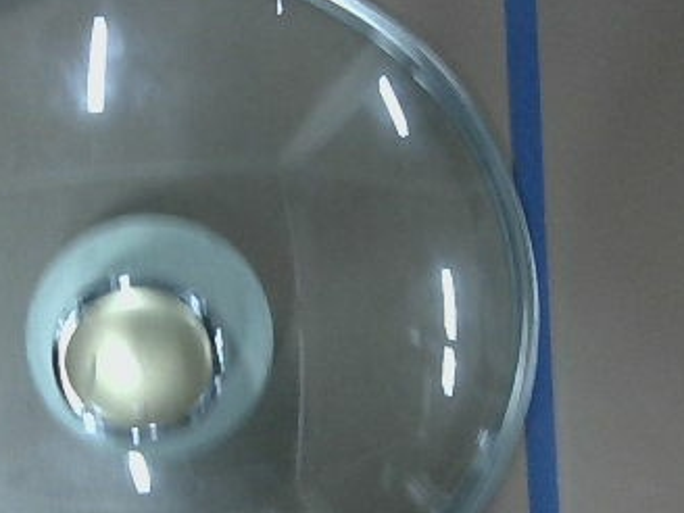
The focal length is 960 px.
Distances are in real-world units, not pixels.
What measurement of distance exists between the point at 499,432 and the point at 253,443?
79 mm

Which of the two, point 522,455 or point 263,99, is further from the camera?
point 522,455

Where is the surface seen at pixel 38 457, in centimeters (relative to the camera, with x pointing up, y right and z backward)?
(-6.4, -9.6, -29.9)

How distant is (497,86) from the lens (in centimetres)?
30.3

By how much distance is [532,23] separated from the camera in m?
0.303

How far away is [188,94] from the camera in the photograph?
0.955 ft

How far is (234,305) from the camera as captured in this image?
30.0cm

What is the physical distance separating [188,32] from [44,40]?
4.4 cm

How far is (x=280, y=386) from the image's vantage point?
0.305m

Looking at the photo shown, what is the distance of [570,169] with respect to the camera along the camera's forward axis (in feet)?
1.012

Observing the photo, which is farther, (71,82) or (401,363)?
(401,363)

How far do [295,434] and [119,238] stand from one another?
8.3cm

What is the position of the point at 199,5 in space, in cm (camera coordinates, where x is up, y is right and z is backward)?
(7.6, -4.3, -28.8)

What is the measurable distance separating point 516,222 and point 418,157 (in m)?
0.037

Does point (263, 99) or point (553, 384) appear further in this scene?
point (553, 384)

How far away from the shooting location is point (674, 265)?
1.035ft

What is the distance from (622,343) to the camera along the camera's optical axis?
31.6 centimetres

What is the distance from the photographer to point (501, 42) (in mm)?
302

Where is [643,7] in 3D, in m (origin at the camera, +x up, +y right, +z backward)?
(0.077, 0.092, -0.306)

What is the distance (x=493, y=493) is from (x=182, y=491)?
0.100m

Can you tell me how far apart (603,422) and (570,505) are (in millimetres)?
29
